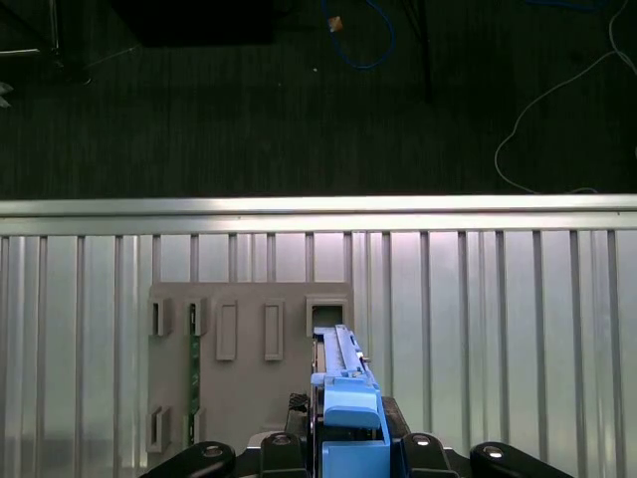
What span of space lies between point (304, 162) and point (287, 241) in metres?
0.878

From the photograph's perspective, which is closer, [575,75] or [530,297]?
[530,297]

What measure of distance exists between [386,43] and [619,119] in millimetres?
800

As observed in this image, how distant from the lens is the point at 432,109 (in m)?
1.254

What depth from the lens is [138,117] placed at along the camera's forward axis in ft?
4.086

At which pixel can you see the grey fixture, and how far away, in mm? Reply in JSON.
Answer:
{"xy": [248, 399], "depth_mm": 389}

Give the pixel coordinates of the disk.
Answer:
(340,359)

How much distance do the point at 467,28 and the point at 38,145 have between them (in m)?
1.424

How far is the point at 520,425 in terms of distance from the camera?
15.98 inches

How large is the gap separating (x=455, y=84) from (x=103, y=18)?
3.769ft

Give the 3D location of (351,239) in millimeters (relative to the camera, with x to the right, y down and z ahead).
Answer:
(34, -5, 410)

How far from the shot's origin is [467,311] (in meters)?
0.409

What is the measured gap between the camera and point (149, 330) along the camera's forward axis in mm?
374

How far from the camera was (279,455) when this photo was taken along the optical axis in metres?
0.101

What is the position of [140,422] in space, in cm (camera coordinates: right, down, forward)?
(-18.2, 18.3, 39.9)

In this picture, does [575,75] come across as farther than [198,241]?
Yes

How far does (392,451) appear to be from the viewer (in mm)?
114

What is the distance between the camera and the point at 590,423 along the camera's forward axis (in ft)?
1.335

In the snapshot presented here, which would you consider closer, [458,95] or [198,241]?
[198,241]
